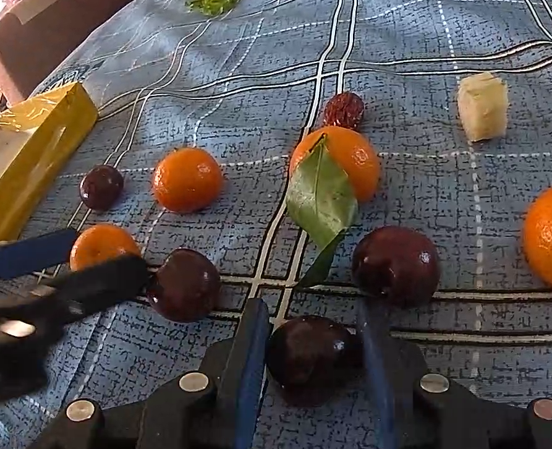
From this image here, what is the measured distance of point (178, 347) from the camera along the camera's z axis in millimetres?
145

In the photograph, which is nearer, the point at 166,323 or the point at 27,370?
the point at 27,370

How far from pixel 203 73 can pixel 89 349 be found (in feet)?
0.71

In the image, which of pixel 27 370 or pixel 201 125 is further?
pixel 201 125

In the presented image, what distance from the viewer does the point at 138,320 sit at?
15.9 cm

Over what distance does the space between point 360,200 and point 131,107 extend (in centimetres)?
23.1

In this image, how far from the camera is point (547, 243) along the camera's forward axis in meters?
0.10

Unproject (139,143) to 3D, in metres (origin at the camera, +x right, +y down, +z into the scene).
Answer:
(-0.099, -0.057, 0.256)

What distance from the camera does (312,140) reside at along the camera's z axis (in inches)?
5.88

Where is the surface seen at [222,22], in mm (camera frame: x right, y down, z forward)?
(-57, -200, 339)

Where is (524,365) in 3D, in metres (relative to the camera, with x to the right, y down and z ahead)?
(0.077, 0.046, 0.094)

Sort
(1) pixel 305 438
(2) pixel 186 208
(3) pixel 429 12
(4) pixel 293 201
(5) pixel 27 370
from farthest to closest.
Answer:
1. (3) pixel 429 12
2. (2) pixel 186 208
3. (4) pixel 293 201
4. (1) pixel 305 438
5. (5) pixel 27 370

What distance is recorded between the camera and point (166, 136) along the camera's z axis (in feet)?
0.79

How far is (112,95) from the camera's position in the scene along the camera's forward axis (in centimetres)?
32.8

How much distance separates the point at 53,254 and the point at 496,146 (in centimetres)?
22.9

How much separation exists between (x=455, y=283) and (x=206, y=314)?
0.311 feet

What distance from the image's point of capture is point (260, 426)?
0.12 m

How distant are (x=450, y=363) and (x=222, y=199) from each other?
5.10 inches

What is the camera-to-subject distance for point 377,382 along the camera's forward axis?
0.08 meters

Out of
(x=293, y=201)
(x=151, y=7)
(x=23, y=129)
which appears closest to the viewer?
(x=293, y=201)

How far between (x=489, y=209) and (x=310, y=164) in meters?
0.07

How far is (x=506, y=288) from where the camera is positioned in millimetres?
112

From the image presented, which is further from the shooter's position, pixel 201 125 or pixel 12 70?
pixel 12 70
